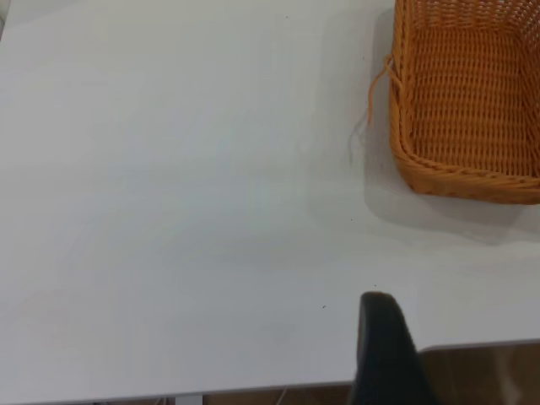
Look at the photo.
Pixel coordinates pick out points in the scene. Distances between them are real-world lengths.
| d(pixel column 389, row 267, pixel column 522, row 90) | 26 centimeters. |
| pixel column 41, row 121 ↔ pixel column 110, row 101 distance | 8 centimeters. |
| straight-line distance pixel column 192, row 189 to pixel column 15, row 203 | 18 centimeters. |
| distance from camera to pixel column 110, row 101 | 59 centimeters. |
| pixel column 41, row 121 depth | 57 centimeters. |
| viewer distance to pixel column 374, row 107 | 59 centimeters. |
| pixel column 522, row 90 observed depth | 57 centimeters. |
